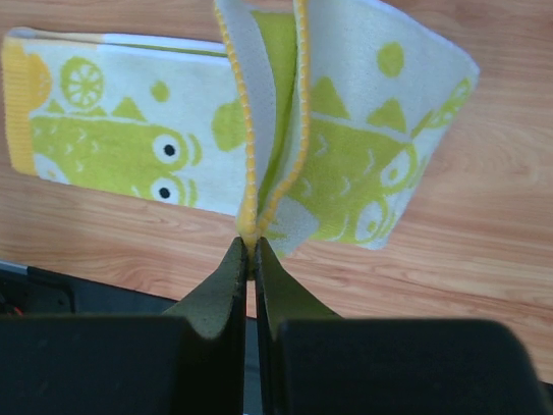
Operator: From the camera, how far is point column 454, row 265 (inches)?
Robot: Roughly 12.0 inches from the viewpoint.
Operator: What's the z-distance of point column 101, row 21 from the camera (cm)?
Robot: Estimated at 27.7 centimeters.
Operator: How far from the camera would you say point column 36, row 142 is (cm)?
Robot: Around 30.5 centimeters.
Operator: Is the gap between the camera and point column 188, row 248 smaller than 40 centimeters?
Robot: Yes
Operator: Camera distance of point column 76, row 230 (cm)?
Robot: The camera is 35.4 centimeters from point column 76, row 230.
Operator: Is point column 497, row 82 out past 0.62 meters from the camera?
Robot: No
